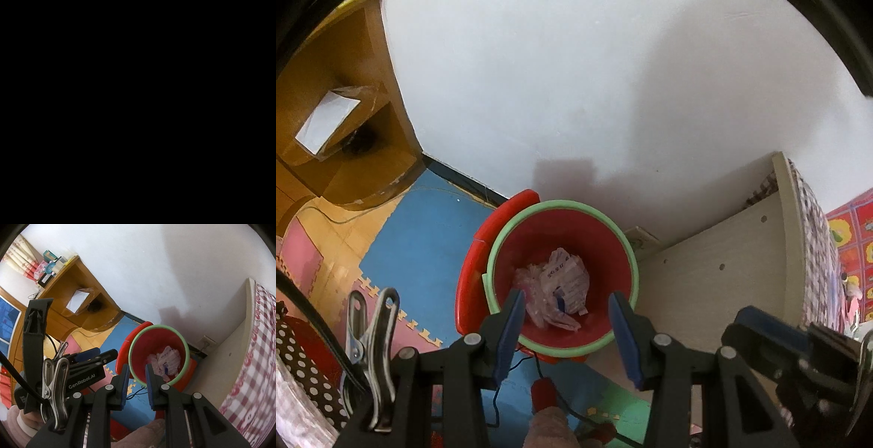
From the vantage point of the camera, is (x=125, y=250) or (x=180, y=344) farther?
(x=180, y=344)

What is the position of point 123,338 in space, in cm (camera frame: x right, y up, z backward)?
(-15.0, 1.7, -104.1)

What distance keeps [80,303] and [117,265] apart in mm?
554

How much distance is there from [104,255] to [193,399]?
0.551 meters

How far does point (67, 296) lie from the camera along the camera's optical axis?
0.828 meters

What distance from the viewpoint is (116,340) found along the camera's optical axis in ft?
3.488

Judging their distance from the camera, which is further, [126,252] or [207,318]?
[207,318]

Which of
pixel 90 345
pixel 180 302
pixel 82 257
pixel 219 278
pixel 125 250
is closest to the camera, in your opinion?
pixel 219 278

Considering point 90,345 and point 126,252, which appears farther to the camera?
point 90,345

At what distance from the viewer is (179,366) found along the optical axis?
0.504 m

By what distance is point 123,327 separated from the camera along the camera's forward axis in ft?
3.569

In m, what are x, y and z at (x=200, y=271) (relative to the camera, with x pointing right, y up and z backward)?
(0.162, 0.182, -0.203)

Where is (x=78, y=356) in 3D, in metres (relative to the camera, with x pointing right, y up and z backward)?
(-0.111, -0.031, -0.172)

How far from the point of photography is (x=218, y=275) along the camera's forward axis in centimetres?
17.1

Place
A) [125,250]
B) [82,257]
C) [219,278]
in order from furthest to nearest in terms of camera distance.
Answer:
[82,257]
[125,250]
[219,278]

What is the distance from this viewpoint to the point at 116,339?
3.500 feet

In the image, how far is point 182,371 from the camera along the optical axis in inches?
12.59

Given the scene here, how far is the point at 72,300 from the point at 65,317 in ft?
0.774

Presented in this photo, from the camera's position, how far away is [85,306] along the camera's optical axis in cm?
74.0

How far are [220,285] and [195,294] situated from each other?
0.339 ft

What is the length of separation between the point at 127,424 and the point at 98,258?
47.74 inches

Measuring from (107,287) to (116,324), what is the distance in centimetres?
49.3

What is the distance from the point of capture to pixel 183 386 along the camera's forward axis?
51.4 cm
